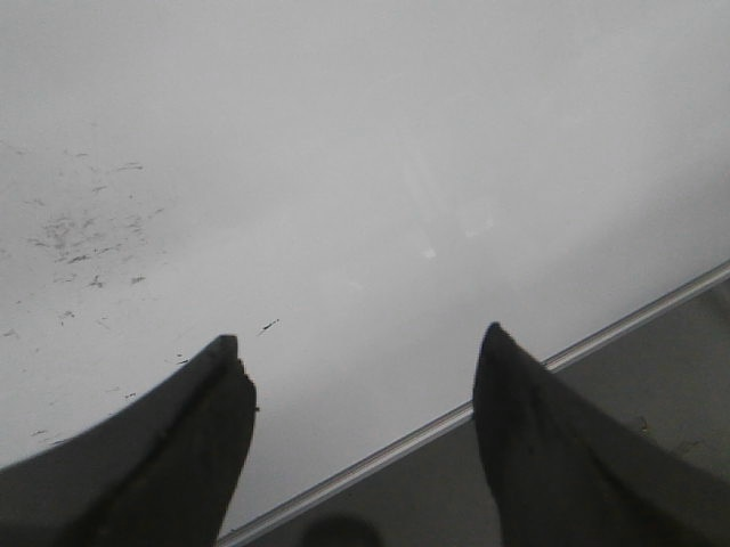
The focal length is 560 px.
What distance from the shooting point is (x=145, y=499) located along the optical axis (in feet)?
0.238

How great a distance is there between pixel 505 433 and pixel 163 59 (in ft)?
0.769

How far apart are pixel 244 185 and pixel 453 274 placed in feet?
0.498

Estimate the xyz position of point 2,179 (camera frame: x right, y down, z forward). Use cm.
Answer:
(-17.0, -3.2, 26.4)

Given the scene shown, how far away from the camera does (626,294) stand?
0.438 metres

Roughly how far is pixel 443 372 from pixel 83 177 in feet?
0.880

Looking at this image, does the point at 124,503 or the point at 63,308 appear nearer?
the point at 124,503

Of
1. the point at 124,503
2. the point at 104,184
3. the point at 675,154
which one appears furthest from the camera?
the point at 675,154

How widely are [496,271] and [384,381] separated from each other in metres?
0.110

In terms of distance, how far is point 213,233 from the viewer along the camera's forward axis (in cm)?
30.8

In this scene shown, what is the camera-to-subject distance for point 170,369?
336 millimetres

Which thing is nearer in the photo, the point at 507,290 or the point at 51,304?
the point at 51,304

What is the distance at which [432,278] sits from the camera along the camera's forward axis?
0.369m

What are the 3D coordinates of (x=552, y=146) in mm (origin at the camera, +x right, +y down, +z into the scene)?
(118, -64, 354)

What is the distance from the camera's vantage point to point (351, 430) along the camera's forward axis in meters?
0.407

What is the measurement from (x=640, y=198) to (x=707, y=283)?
124 millimetres

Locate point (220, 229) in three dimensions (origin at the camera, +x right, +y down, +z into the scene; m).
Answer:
(-0.080, -0.010, 0.308)

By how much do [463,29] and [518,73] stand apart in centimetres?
4.5

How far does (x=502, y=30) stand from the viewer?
0.311 m

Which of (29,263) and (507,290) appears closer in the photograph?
(29,263)

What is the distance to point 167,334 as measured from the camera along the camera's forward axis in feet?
1.069

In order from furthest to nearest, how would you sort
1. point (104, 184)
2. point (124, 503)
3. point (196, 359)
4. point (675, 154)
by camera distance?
1. point (675, 154)
2. point (104, 184)
3. point (196, 359)
4. point (124, 503)

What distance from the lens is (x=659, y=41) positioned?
0.345 meters
